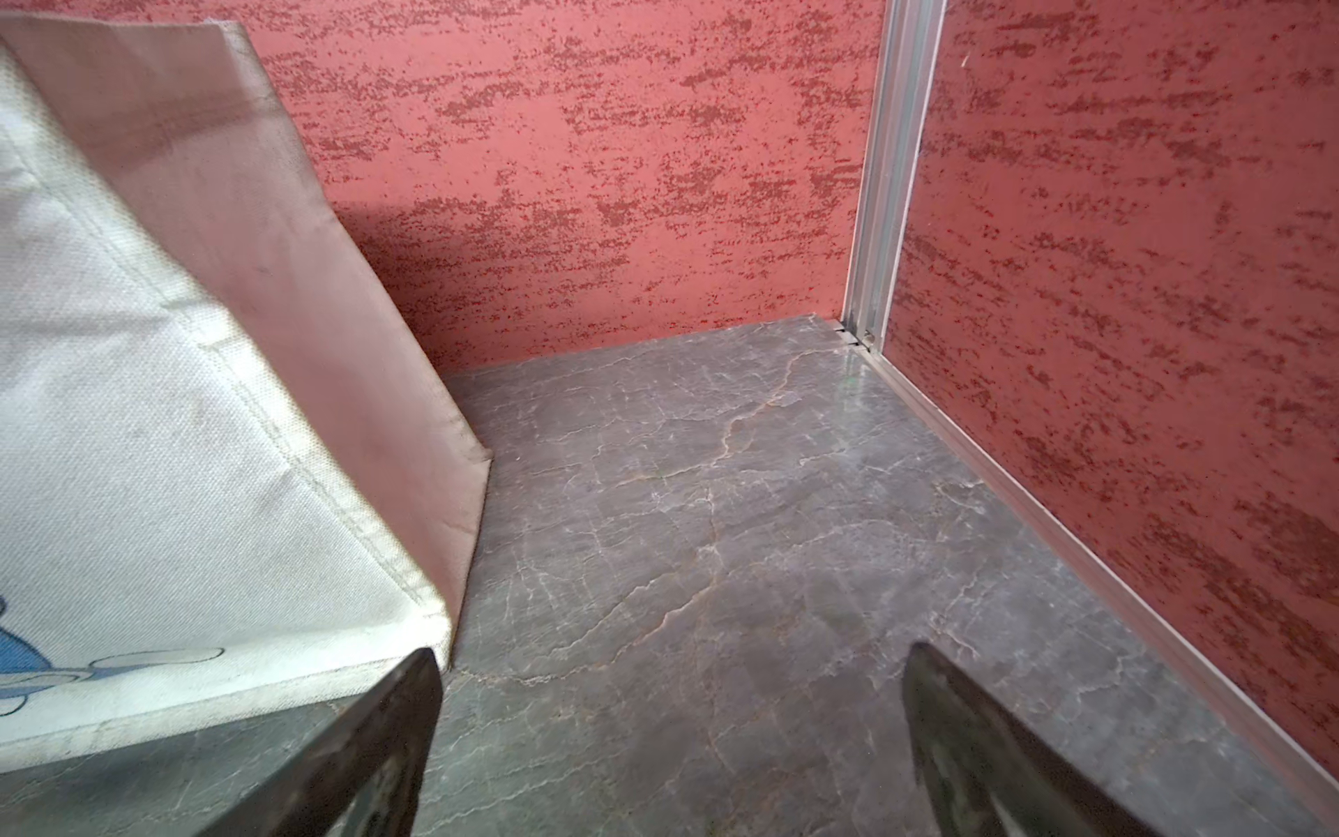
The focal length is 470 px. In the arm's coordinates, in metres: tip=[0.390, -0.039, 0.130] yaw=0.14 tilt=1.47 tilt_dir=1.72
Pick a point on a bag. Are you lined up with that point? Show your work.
Bag: pixel (146, 434)
Where the gripper would land, going straight down: below the picture
Error right in the picture ≈ -0.148 m
Error up in the picture ≈ 0.056 m
Picture right, in the arm's axes = (cos(yaw), sin(yaw)) = (cos(0.14), sin(0.14)) = (0.990, 0.140)
Picture up, in the arm's axes = (-sin(yaw), cos(yaw)) = (-0.140, 0.990)
Move = error right × picture right + error up × picture up = -0.148 × (0.990, 0.140) + 0.056 × (-0.140, 0.990) = (-0.154, 0.035) m
New position = tip + move = (0.390, -0.039) + (-0.154, 0.035) = (0.236, -0.004) m
Length of the move = √((-0.154)² + 0.035²) = 0.158 m
Lined up (within 0.02 m)? 0.158 ≥ 0.02, so no
